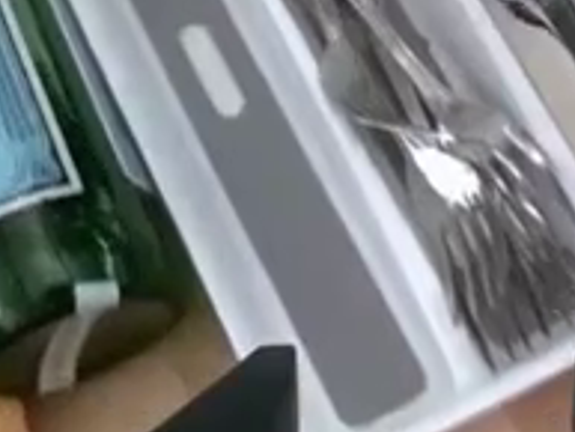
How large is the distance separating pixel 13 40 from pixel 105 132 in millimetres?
40

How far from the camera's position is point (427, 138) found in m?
0.331

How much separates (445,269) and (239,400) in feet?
0.780

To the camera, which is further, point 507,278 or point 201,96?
point 201,96

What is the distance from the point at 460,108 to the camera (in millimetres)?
337

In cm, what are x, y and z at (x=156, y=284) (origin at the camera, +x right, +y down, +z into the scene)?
(-3.9, 2.1, 29.5)

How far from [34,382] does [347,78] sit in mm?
148

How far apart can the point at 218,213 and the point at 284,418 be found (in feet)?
0.868

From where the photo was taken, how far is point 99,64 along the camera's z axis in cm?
32.7

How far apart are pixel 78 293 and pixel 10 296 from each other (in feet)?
0.063

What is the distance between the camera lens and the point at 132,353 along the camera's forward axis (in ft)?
1.096

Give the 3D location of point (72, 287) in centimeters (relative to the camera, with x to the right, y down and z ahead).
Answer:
(-6.0, 2.0, 28.0)

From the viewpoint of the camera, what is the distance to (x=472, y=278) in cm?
31.4

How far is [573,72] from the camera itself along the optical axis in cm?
33.6

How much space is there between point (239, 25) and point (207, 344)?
12.4 centimetres

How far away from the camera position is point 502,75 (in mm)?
330

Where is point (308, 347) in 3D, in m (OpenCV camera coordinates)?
(0.008, 0.045, 0.333)

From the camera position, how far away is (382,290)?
33.6 centimetres

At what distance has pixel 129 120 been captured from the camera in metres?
0.319
